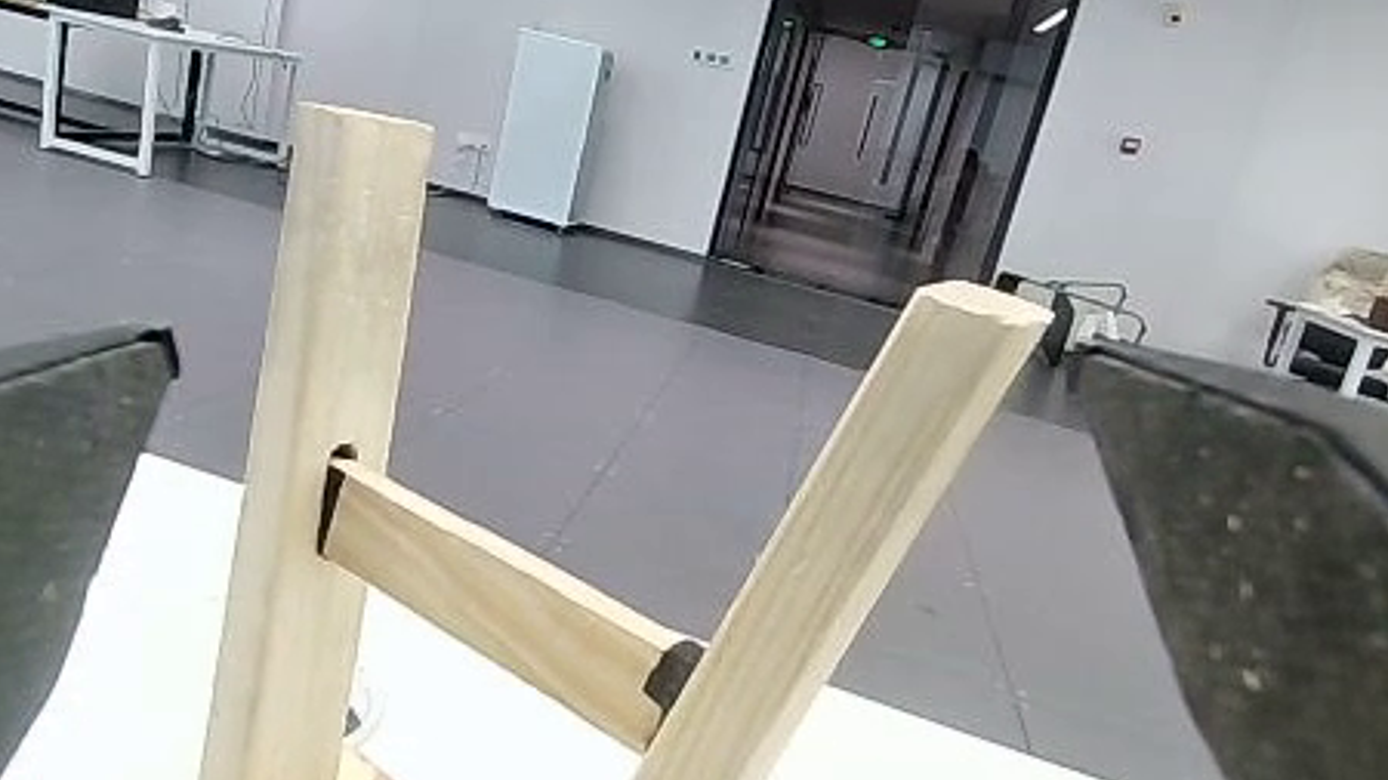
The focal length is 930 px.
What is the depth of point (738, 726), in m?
0.17
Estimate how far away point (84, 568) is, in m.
0.08
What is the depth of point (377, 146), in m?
0.25
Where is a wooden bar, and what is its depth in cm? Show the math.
Position in the image: (556, 630)
Edge pixels: (471, 645), (523, 551)
Size in the image = sqrt((523 - 471)^2 + (645 - 551)^2) = 107 px
Physical size: about 2.7 cm
Distance from the camera = focal length * physical size / size in the image = 930 * 2.7 / 107 = 23.5 cm
